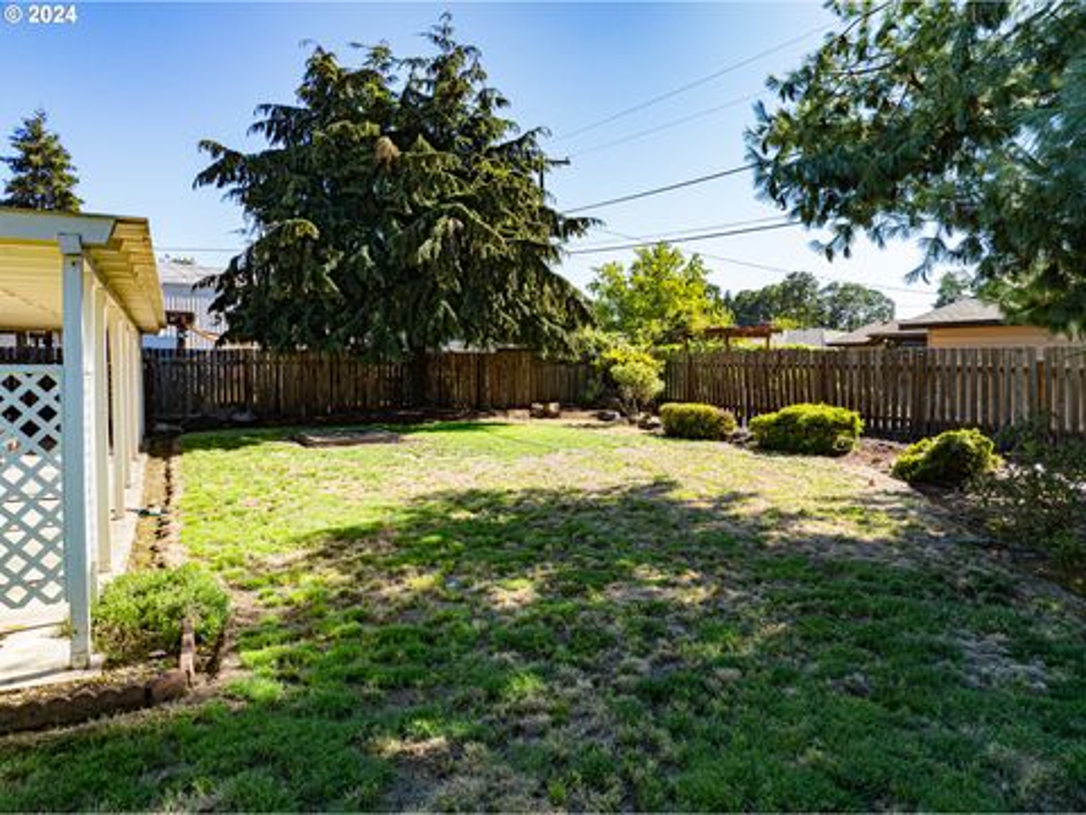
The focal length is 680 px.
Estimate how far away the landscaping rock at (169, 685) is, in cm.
294.9
